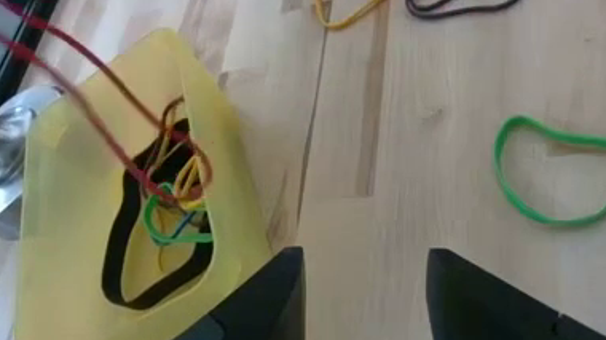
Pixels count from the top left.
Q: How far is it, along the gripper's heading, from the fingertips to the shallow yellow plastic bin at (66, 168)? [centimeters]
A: 23.9 centimeters.
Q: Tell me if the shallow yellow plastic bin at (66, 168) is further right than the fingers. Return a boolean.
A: False
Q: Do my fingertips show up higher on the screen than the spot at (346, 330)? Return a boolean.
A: True.
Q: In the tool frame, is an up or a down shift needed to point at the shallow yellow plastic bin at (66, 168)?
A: Down.
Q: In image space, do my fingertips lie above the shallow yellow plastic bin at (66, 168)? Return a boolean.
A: False.
